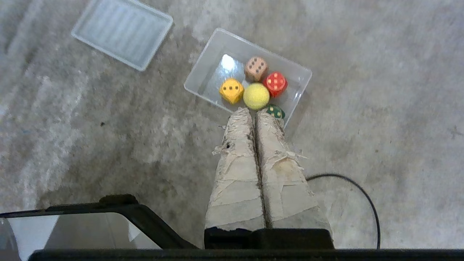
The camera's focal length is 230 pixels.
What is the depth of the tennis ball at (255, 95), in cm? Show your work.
Real size ≈ 6.1 cm
Edge pixels: (247, 87), (265, 105)
Apparent size = √((265 - 247)² + (105 - 87)²) = 25 px
Distance = focal length × real size / apparent size = 230 × 6.1 / 25 = 56.1 cm
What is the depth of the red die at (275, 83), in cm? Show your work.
Real size ≈ 5.4 cm
Edge pixels: (269, 74), (281, 92)
Apparent size = √((281 - 269)² + (92 - 74)²) = 22 px
Distance = focal length × real size / apparent size = 230 × 5.4 / 22 = 56.5 cm
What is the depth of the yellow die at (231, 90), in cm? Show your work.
Real size ≈ 5.6 cm
Edge pixels: (222, 84), (241, 97)
Apparent size = √((241 - 222)² + (97 - 84)²) = 23 px
Distance = focal length × real size / apparent size = 230 × 5.6 / 23 = 56.0 cm
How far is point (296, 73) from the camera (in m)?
0.568
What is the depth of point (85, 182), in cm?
63.4
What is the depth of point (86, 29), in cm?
69.7
